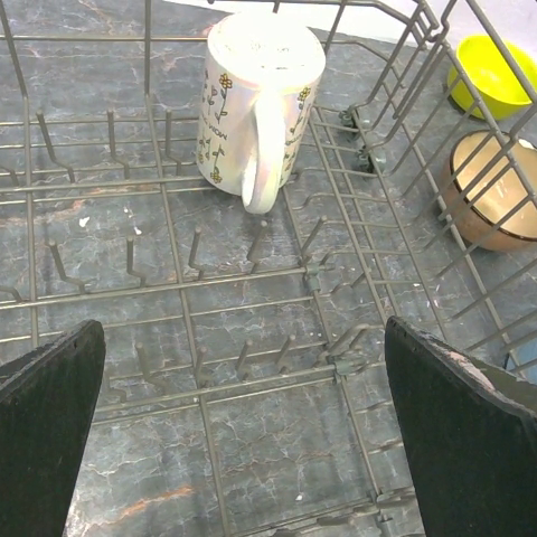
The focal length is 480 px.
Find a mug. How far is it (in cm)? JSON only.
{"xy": [266, 60], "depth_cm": 33.2}
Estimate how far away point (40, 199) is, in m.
0.421
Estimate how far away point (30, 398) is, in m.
0.097
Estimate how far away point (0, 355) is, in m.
0.362
